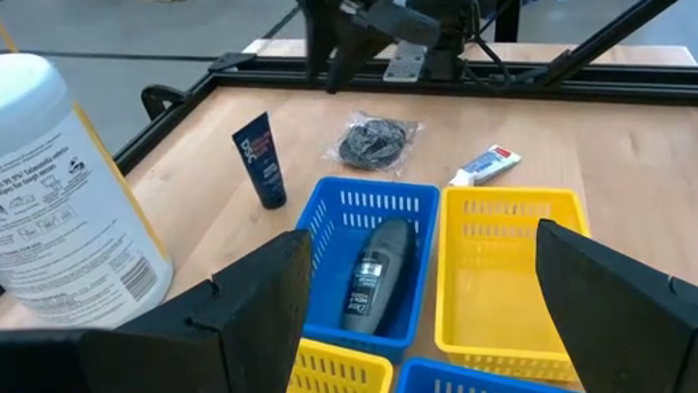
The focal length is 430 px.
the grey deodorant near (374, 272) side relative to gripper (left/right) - Left.
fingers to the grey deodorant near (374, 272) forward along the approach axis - 19.5 centimetres.
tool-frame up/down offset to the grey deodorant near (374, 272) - Down 14.2 centimetres.
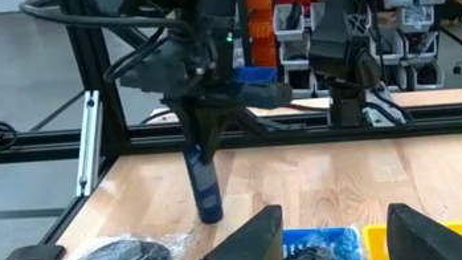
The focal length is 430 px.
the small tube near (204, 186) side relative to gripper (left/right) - Left.
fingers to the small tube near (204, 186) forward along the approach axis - 32.3 centimetres.
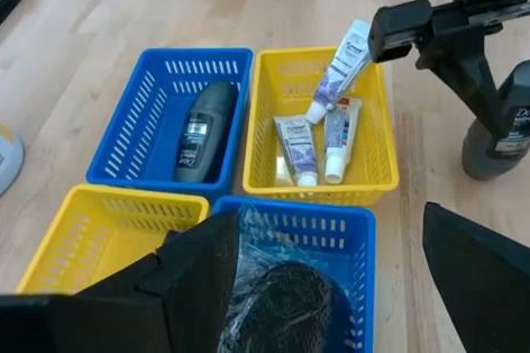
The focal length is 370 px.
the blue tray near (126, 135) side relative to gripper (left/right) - Left.
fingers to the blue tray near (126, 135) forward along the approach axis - 21.4 centimetres.
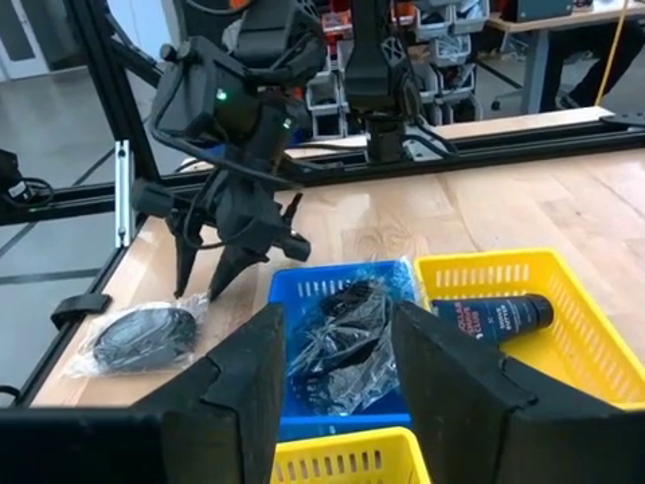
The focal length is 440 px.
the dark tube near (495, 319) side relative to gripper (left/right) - Right.
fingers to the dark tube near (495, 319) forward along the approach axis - 18.8 centimetres.
